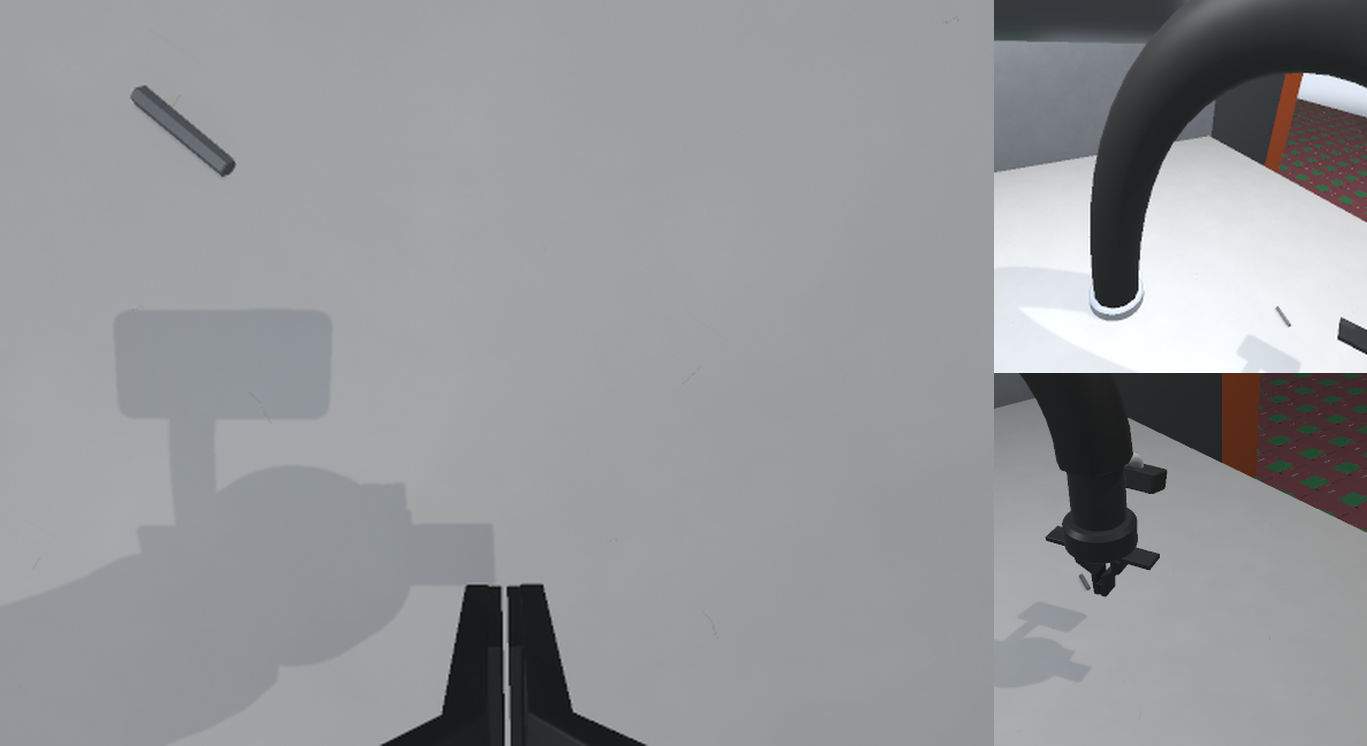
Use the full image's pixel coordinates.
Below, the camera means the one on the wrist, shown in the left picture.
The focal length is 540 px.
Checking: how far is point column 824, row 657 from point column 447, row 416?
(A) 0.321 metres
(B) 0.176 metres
B
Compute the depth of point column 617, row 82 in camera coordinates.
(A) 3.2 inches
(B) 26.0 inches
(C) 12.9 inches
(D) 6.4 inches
D
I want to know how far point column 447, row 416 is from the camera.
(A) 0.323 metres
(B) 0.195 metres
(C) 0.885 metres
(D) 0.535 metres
B
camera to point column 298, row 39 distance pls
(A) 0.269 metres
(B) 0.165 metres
B
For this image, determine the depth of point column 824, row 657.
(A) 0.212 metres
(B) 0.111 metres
A
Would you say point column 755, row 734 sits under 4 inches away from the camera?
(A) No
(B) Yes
A
